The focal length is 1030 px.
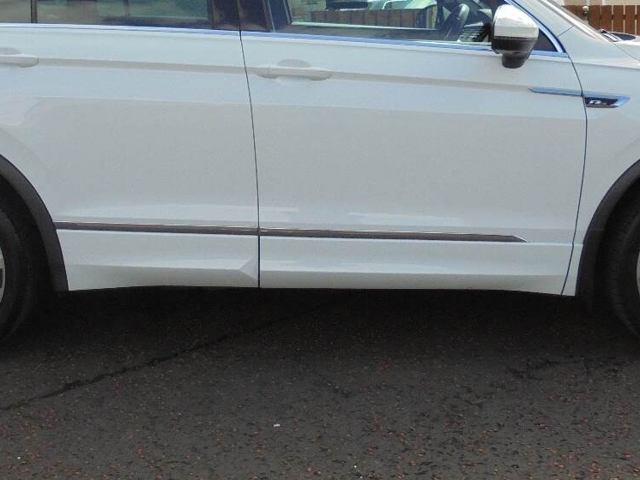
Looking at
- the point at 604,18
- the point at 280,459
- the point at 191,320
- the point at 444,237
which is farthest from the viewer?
the point at 604,18

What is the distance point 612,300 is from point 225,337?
1637mm

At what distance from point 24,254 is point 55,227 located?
0.17 metres

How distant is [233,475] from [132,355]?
1212 mm

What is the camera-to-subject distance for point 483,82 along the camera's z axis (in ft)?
12.6

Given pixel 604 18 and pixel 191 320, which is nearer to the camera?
pixel 191 320

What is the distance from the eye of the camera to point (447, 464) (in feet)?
10.8

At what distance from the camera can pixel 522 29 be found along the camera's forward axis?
369cm

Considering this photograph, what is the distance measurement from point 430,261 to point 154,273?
1073mm

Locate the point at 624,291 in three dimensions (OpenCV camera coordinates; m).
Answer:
(1.18, 0.20, 4.01)

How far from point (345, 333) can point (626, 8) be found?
576 inches

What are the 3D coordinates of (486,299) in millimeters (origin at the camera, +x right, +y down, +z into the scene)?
(807, 286, 4993)

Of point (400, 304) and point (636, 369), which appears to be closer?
point (636, 369)

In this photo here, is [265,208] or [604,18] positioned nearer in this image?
[265,208]

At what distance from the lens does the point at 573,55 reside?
3897mm

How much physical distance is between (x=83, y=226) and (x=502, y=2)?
1851 mm

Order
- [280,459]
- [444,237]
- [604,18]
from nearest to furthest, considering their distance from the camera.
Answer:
[280,459], [444,237], [604,18]

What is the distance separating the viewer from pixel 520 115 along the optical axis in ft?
12.6

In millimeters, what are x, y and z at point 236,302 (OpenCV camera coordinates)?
(-405, 299, 5013)

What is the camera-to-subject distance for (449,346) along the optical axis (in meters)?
4.33

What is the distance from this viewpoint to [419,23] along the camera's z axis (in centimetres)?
395

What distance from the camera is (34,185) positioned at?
3998mm

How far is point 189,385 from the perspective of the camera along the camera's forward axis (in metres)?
3.96
